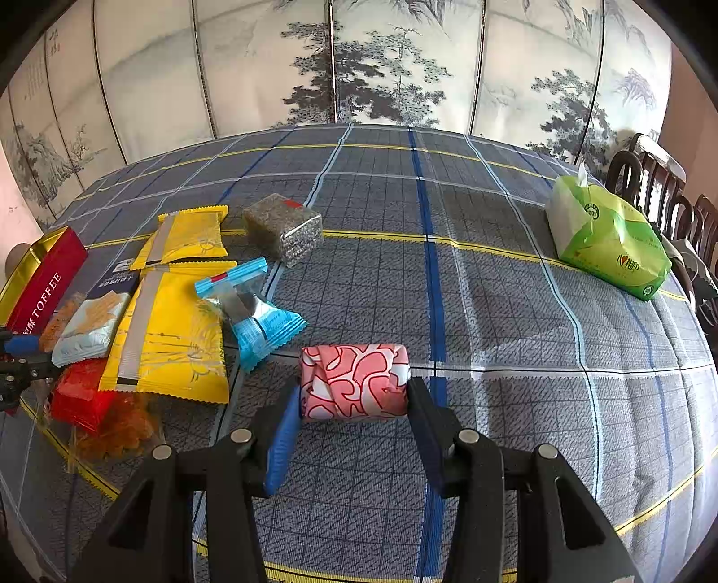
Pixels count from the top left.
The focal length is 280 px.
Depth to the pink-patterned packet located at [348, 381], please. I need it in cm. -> 10.6 cm.
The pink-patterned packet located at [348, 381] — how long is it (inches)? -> 1.7 in.
